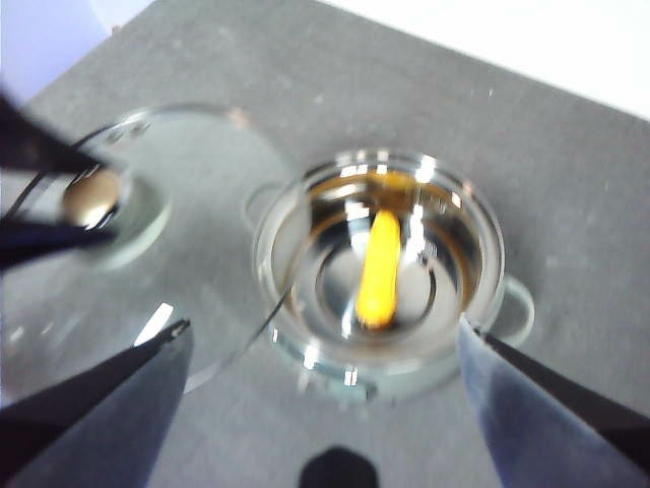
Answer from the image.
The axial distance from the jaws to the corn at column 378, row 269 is 315mm.
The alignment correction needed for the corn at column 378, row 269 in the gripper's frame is 48mm to the right and 125mm down.
